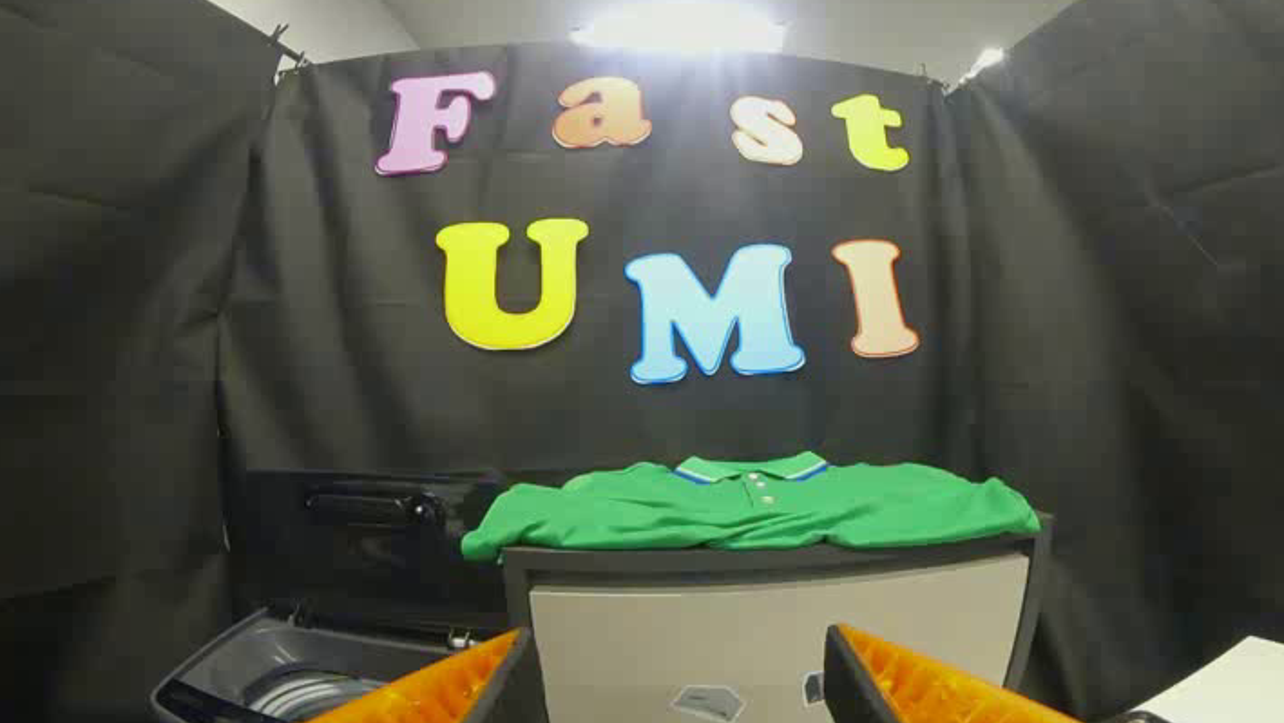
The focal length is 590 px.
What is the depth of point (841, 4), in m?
2.355
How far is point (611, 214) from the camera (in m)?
1.259
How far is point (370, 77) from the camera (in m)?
1.159
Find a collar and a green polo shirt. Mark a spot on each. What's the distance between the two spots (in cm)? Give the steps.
Collar: at (790, 468), depth ~ 59.7 cm
Green polo shirt: at (556, 517), depth ~ 38.6 cm
Offset in the image plane ~ 19.0 cm
Depth offset = 59.7 - 38.6 = 21.1 cm
Straight-line distance = sqrt(offset in the image plane**2 + depth offset**2) = sqrt(19.0**2 + 21.1**2) = 28.4 cm
